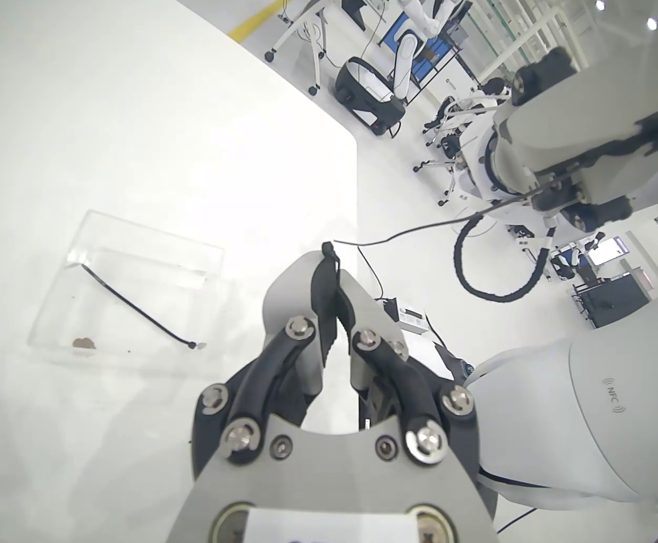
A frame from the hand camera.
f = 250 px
quick check: pixel <364, 224> or pixel <61, 346> closer to cam?
Answer:
pixel <61, 346>
Determine the additional camera distance of pixel <288, 230> over pixel <93, 370>. (in cm)
Answer:
around 16.8 centimeters
Which of the two, pixel <447, 170> or pixel <513, 40>, is further from the camera?
Answer:
pixel <513, 40>
